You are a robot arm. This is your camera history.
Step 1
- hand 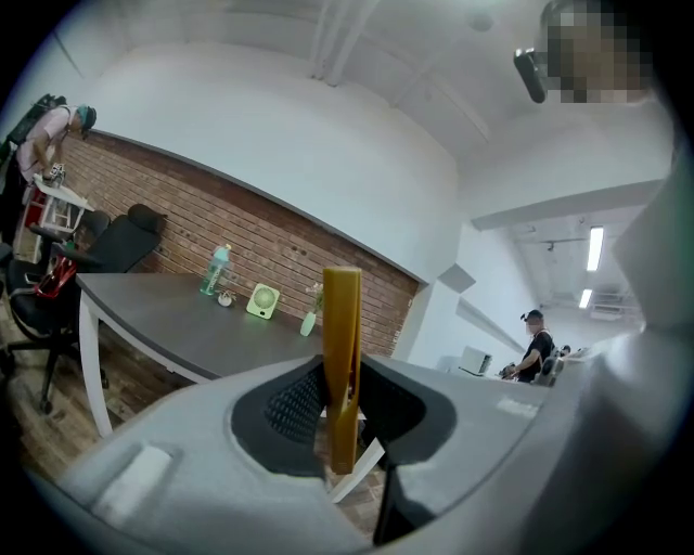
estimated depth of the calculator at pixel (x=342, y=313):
8.7 cm
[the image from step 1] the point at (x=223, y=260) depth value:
71.3 cm
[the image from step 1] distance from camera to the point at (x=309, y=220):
114.5 cm
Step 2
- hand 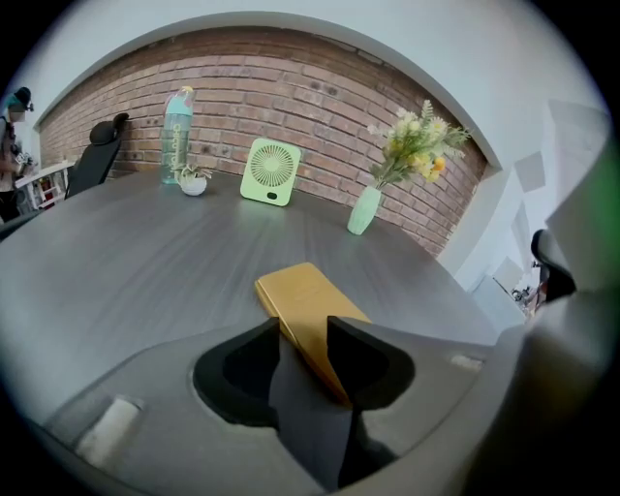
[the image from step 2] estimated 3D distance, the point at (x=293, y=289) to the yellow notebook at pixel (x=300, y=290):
0.8 cm
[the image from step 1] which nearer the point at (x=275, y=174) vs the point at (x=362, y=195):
The point at (x=275, y=174)
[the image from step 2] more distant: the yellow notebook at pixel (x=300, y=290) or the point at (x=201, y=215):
The point at (x=201, y=215)
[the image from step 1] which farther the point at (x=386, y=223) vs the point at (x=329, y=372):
The point at (x=386, y=223)
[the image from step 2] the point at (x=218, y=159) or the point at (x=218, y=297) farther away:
The point at (x=218, y=159)
